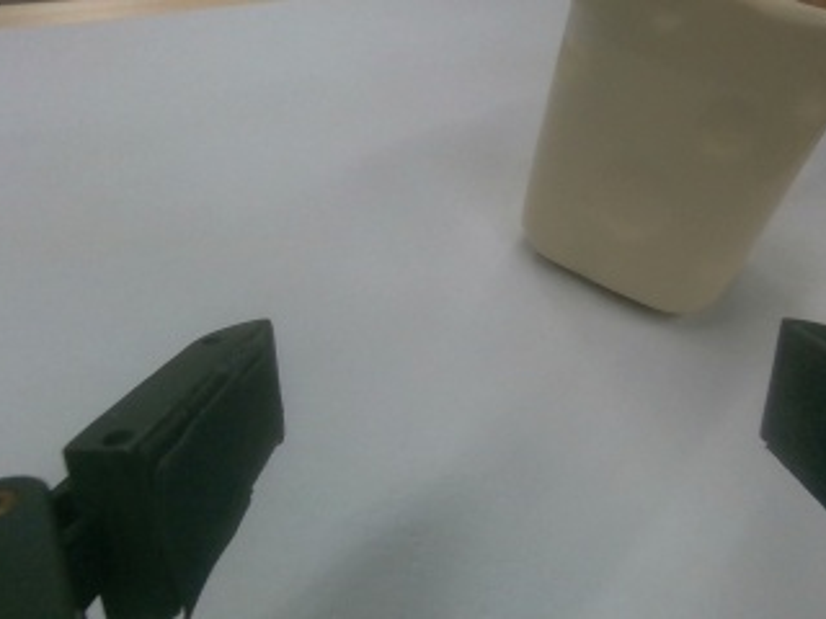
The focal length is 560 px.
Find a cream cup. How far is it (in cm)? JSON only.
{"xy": [693, 143], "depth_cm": 16.1}
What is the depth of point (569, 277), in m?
0.221
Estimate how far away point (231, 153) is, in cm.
25.1
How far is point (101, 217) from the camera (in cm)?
21.0
